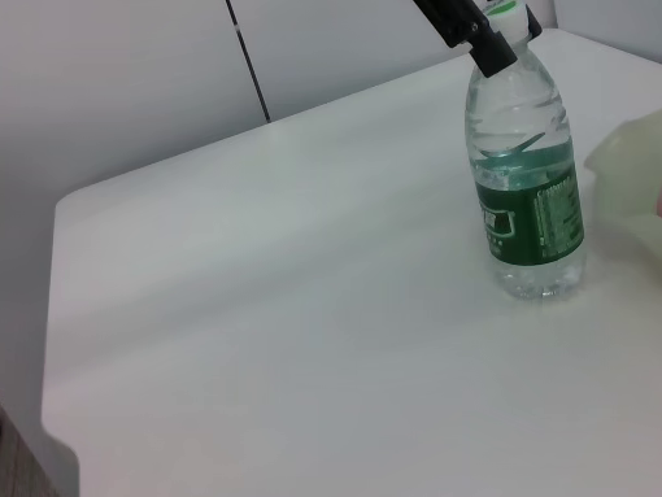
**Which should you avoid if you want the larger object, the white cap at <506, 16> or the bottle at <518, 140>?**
the white cap

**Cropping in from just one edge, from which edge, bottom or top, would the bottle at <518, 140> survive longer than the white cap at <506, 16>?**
top

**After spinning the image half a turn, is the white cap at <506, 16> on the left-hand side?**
yes

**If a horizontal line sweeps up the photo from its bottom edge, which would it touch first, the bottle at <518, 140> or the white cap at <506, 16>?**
the bottle

